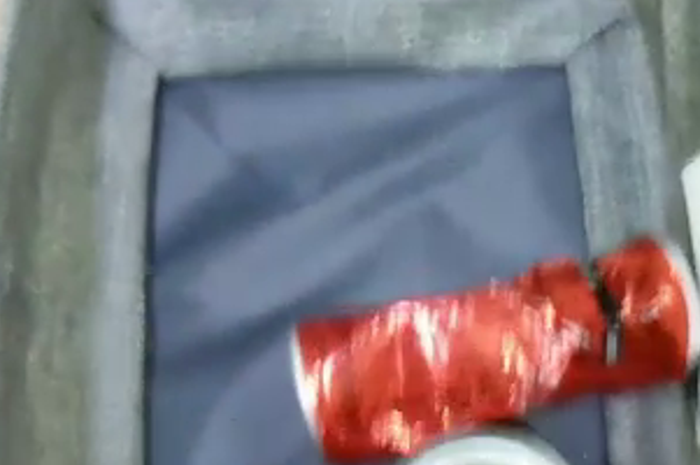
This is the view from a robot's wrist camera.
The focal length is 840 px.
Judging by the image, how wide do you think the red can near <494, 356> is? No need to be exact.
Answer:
Around 4 centimetres
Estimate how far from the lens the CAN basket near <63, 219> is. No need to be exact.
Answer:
Around 27 centimetres
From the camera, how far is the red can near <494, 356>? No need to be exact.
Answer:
Around 25 centimetres
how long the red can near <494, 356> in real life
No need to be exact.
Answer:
Around 13 centimetres
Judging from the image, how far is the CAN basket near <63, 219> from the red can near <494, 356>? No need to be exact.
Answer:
Around 15 centimetres
